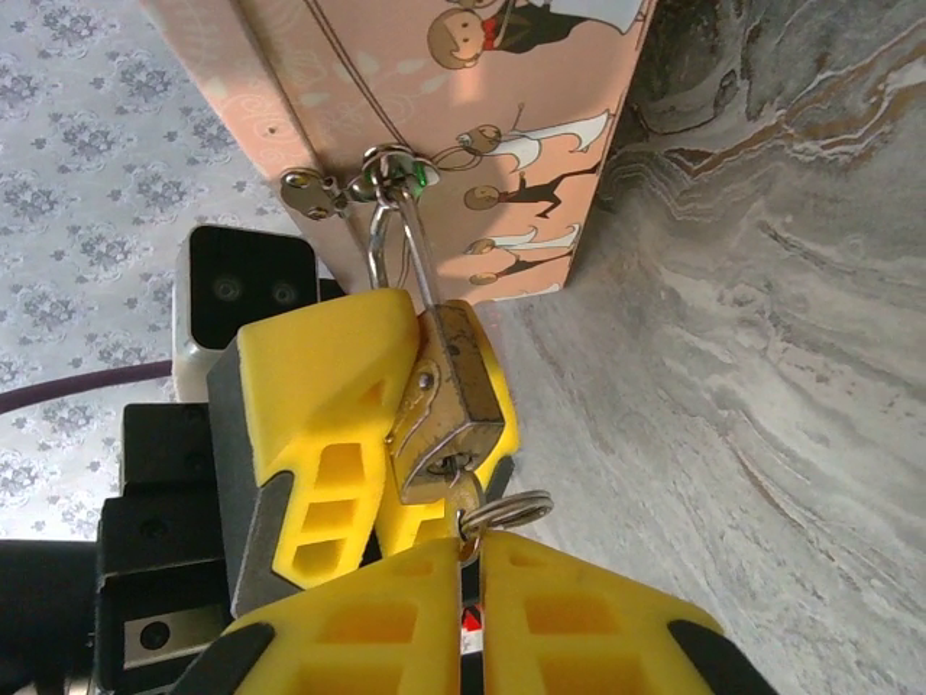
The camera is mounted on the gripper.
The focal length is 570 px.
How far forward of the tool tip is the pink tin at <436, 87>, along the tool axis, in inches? 2.0 inches ahead.
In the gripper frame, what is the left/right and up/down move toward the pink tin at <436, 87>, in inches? You'd move 0.3 inches to the left and 2.8 inches up.
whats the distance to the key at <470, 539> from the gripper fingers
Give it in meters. Looks like 0.004 meters.
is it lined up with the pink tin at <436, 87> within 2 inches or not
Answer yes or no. no
